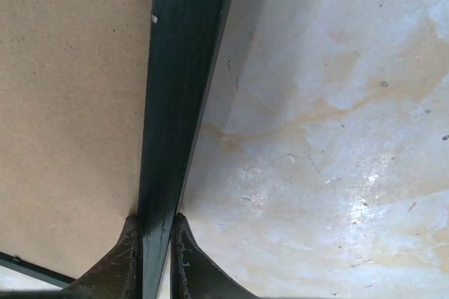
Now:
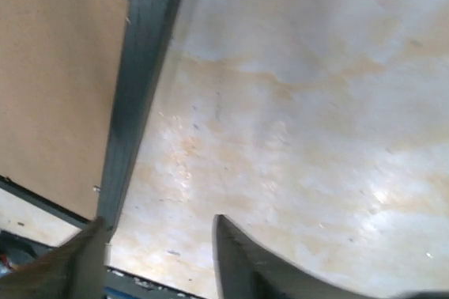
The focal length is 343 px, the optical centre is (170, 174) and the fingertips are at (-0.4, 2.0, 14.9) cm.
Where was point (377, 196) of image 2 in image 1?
[358, 251]
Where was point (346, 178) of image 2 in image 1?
[320, 233]
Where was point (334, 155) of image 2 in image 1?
[303, 210]
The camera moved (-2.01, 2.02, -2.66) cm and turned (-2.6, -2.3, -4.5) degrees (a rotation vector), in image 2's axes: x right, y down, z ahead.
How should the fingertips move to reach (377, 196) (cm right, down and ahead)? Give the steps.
Same point in image 1: (358, 251)
Lens distortion: small
With the camera's turn undone = (358, 251) rotated by (2.6, 2.3, 4.5) degrees = (368, 252)
Parallax in y = 252 - 196 = 56 px
Pixels from centre = 252 - 174 = 78 px
Depth = (focal length × move down - pixels from centre × move ahead) / parallax = (343 × 2.02 - 78 × (-2.66)) / 56 = (692.86 - (-207.48)) / 56 = 900.34 / 56 = 16.1 cm
Right of the camera = (x - centre x) × depth / focal length = (377 - 170) × 16.1 / 343 = 9.7 cm
Down from the camera = (y - centre y) × depth / focal length = (196 - 174) × 16.1 / 343 = 1.0 cm
From the fingertips = (right, down, depth) - fingertips = (9.7, 1.0, 16.1) - (-0.4, 2.0, 14.9) = (10.1, -1.0, 1.2) cm
If I closed now, would that point be between the fingertips? no
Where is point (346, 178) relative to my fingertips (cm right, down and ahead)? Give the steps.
Same point in image 1: (320, 233)
Lens distortion: small
With the camera's turn undone = (320, 233) rotated by (2.6, 2.3, 4.5) degrees = (331, 230)
Parallax in y = 230 - 178 = 52 px
Pixels from centre = 230 - 174 = 56 px
Depth = (focal length × move down - pixels from centre × move ahead) / parallax = (343 × 2.02 - 56 × (-2.66)) / 52 = (692.86 - (-148.96)) / 52 = 841.82 / 52 = 16.2 cm
Right of the camera = (x - centre x) × depth / focal length = (346 - 170) × 16.2 / 343 = 8.3 cm
Down from the camera = (y - centre y) × depth / focal length = (178 - 174) × 16.2 / 343 = 0.2 cm
From the fingertips = (right, down, depth) - fingertips = (8.3, 0.2, 16.2) - (-0.4, 2.0, 14.9) = (8.7, -1.8, 1.3) cm
If I closed now, would that point be between the fingertips? no
